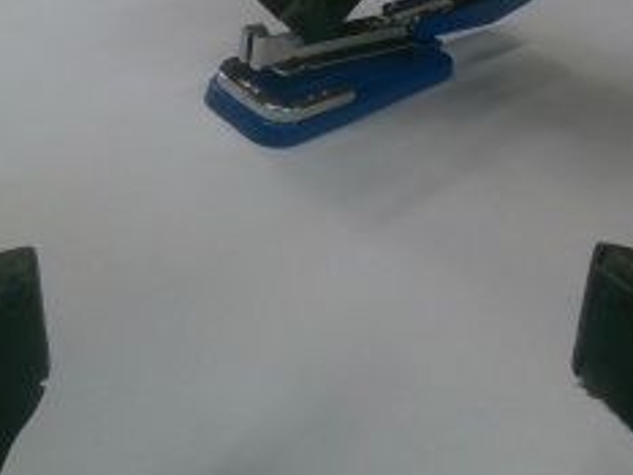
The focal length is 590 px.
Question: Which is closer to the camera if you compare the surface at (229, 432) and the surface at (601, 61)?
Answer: The surface at (229, 432)

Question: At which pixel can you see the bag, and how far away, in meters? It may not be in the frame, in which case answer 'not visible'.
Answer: not visible

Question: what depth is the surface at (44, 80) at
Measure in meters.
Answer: 0.267 metres

